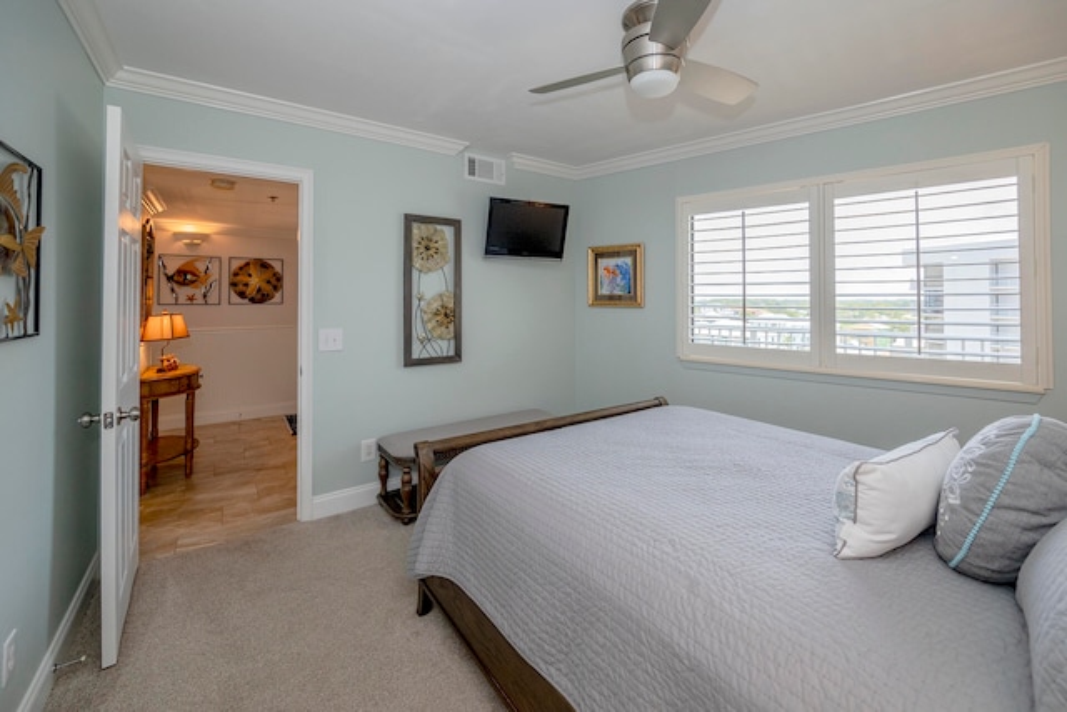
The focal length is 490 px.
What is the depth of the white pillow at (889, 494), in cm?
113.8
